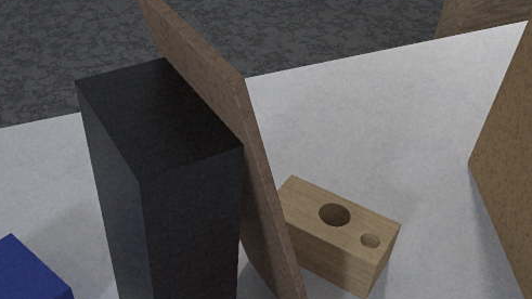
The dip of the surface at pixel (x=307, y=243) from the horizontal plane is 90°.
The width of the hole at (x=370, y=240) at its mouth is 13 mm.
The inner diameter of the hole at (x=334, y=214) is 21 mm.
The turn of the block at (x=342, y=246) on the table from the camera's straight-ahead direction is 62°.
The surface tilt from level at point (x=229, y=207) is 90°.
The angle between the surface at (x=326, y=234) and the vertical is 89°.
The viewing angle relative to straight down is 50°.
